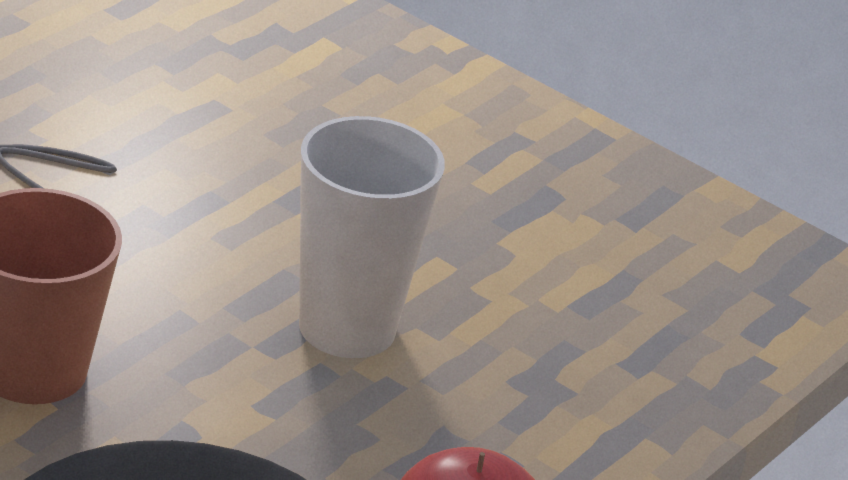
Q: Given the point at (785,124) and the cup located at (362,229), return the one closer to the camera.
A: the cup located at (362,229)
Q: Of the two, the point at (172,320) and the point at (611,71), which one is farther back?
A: the point at (611,71)
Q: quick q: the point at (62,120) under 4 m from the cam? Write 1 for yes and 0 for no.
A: 1
